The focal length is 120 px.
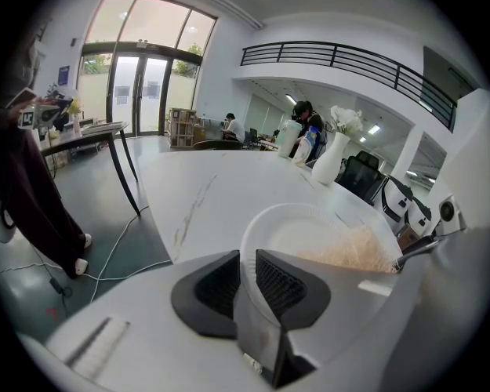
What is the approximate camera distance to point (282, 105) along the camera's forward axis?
4.969 meters

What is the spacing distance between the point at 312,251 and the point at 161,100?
441.0 centimetres

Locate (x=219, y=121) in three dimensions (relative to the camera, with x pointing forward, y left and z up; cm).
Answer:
(364.6, 89.8, 256.0)

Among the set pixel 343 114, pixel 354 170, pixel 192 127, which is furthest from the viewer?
pixel 192 127

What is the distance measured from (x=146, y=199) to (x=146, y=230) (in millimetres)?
1176

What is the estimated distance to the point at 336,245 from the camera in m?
0.135

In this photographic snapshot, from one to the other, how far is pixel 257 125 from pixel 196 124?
3080 millimetres

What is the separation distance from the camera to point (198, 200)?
168mm

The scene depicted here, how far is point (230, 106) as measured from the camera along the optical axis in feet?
12.403

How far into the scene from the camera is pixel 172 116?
6.774ft

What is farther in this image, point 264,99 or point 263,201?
point 264,99

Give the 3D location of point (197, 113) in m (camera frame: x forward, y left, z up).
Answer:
(3.210, 1.522, 2.664)

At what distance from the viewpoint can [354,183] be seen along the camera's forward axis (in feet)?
4.351

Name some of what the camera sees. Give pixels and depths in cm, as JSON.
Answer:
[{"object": "table", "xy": [207, 191], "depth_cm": 19.1}, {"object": "plate", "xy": [310, 230], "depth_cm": 14.7}]

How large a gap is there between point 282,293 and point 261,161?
0.408 meters

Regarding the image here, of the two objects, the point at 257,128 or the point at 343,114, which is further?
the point at 257,128

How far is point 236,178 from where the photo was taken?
253mm

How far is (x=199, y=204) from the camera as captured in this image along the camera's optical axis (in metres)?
0.161
